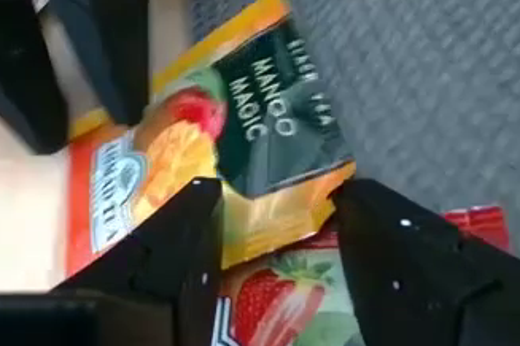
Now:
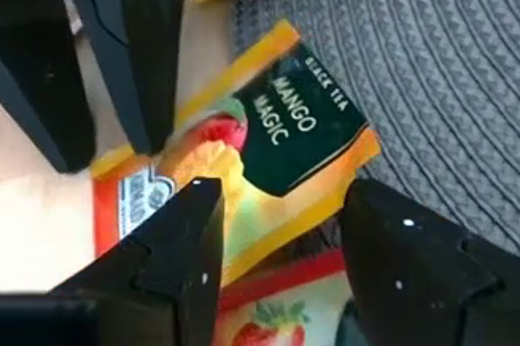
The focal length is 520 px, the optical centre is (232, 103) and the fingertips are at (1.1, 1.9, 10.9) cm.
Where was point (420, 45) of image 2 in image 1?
[377, 12]
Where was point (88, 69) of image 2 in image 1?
[55, 49]
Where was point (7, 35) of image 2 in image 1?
out of view
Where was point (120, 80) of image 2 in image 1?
[89, 50]
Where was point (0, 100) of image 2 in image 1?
out of view
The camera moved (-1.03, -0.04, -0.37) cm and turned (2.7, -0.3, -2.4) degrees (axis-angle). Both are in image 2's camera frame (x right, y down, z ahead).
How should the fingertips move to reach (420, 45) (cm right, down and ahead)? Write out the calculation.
Match in image 1: (377, 12)
Lens distortion: small
Without the rotation = (377, 12) rotated by (-2.7, 0.3, 2.4) degrees = (382, 43)
Parallax in x = 382 - 420 = -38 px
Pixels from centre = 382 - 232 = 150 px
Depth = (focal length · move right - pixels from centre · move ahead) / parallax = (520 · (-1.03) - 150 · (-0.37)) / (-38) = (-535.6 - (-55.5)) / (-38) = -480.1 / (-38) = 12.6 cm
Right of the camera = (x - centre x) · depth / focal length = (420 - 232) · 12.6 / 520 = 4.6 cm
Down from the camera = (y - centre y) · depth / focal length = (45 - 103) · 12.6 / 520 = -1.4 cm
From the fingertips = (right, down, depth) - fingertips = (4.6, -1.4, 12.6) - (1.1, 1.9, 10.9) = (3.5, -3.3, 1.7) cm
Between the fingers? no
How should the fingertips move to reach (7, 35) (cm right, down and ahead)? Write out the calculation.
Match in image 1: out of view, so can't triangulate
Depth by eye ≈ 15.0 cm
Right of the camera = (x - centre x) · depth / focal length = (7 - 232) · 15.0 / 520 = -6.5 cm
Down from the camera = (y - centre y) · depth / focal length = (35 - 103) · 15.0 / 520 = -2.0 cm
From the fingertips = (right, down, depth) - fingertips = (-6.5, -2.0, 15.0) - (1.1, 1.9, 10.9) = (-7.6, -3.9, 4.1) cm
Between the fingers? no
